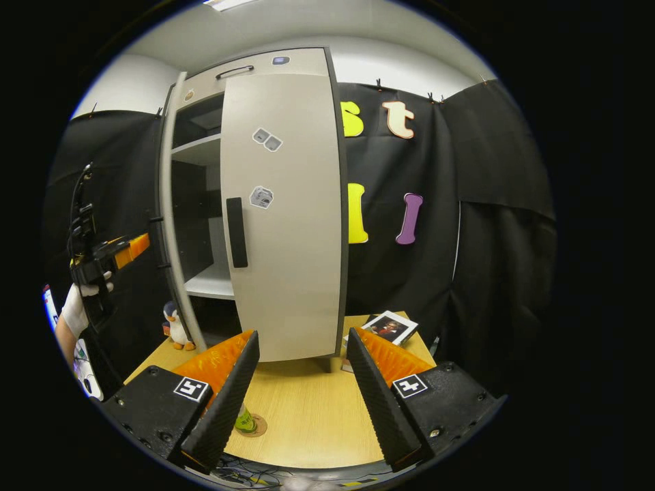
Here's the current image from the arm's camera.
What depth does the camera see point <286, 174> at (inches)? 15.7 inches
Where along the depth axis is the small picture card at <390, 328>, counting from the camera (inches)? 24.6 inches
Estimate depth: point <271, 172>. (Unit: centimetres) 39.2 centimetres
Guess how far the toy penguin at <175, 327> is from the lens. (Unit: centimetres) 56.5 centimetres
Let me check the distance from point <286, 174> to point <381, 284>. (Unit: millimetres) 904 millimetres
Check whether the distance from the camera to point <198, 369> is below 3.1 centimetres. nope
